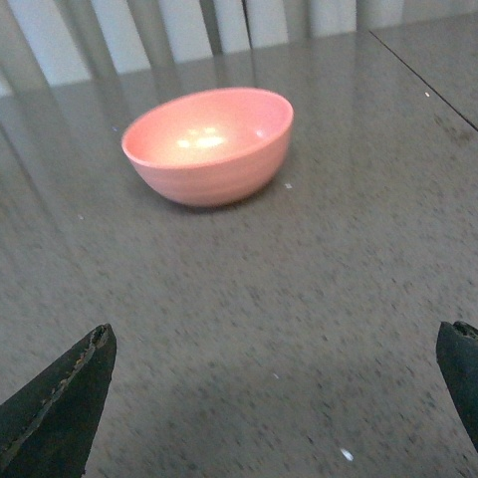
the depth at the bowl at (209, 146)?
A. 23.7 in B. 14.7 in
B

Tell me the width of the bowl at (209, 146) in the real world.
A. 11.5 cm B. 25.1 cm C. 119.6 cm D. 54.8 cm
A

